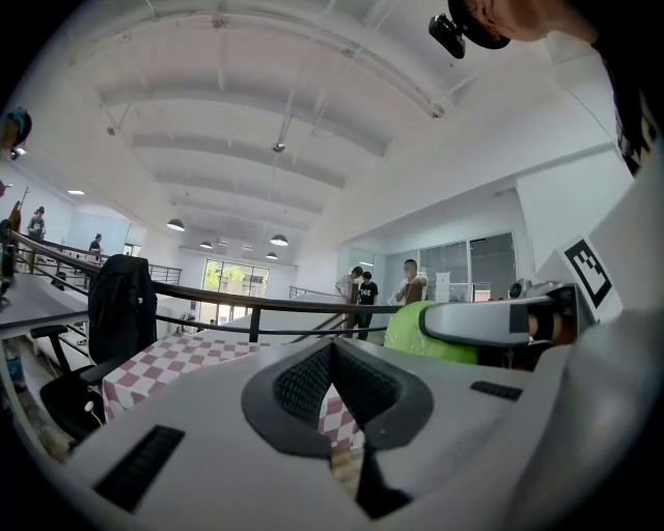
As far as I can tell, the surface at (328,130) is 2.03 m from the camera.
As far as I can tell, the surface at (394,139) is 2.19 m from the camera.
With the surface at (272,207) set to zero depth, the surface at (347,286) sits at -1.51 m.
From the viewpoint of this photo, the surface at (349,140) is 2.19 m away.
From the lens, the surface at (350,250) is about 4.32 m away.
